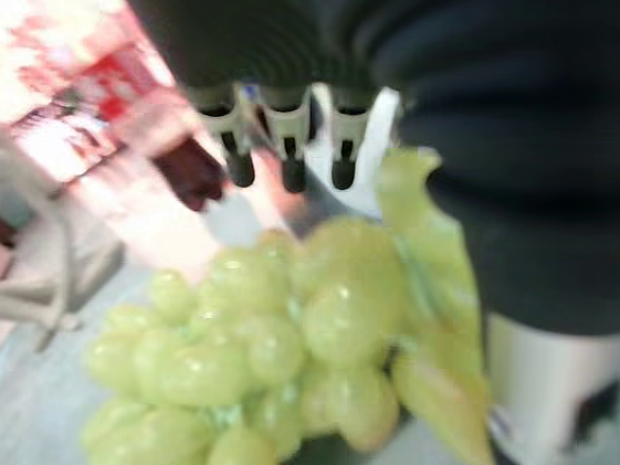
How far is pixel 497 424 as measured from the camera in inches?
2.81

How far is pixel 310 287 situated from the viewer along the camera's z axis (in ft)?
0.436

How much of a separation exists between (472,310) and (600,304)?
71 millimetres

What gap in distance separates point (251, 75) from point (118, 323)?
0.424 ft

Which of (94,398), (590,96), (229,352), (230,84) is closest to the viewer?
(590,96)

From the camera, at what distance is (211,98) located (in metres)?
0.106

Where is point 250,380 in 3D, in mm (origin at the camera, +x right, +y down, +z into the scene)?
(-22, 55, 125)

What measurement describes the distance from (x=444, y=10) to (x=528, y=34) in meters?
0.010

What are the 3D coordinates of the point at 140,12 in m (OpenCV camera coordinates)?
(-0.031, -0.041, 0.070)

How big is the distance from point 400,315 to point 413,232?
0.105ft

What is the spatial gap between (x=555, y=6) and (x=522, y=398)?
6.2 centimetres

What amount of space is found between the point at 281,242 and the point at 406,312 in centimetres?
6.4

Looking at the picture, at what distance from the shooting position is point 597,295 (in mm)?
46

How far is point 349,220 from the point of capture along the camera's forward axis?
14.9 cm

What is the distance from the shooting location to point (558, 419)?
0.060 metres

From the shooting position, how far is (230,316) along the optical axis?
0.139 meters

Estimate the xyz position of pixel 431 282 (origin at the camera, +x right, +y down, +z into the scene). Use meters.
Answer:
(0.046, 0.019, 0.127)

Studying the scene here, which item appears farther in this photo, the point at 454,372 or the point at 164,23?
the point at 454,372

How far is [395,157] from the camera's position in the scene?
128 mm

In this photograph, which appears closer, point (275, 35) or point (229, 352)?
point (275, 35)

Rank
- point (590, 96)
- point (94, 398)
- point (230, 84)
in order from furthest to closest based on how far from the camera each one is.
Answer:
point (94, 398)
point (230, 84)
point (590, 96)

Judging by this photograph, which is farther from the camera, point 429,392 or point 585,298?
point 429,392

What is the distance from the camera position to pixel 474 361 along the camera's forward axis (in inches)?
4.31
